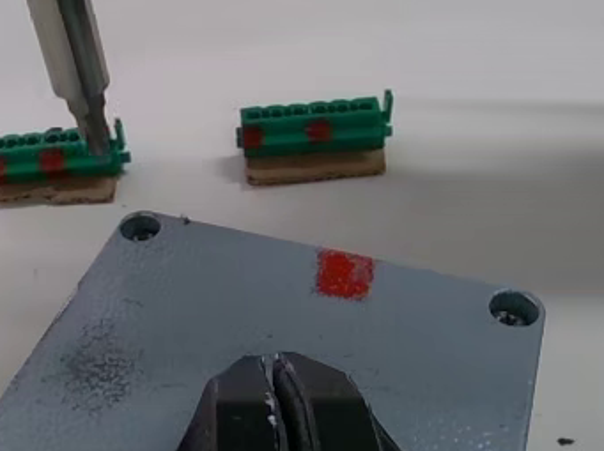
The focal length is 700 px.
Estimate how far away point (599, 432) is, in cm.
15.7
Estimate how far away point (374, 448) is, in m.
0.076
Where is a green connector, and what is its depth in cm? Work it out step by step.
Position in the image: (349, 122)
Edge pixels: (238, 137), (388, 119)
Span in the image = √((388 - 238)² + (137 - 119)²) = 151 px
Physical span ≈ 4.7 cm
Depth = focal length × physical span / span in the image = 700 × 4.7 / 151 = 21.8 cm
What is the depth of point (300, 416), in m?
0.085
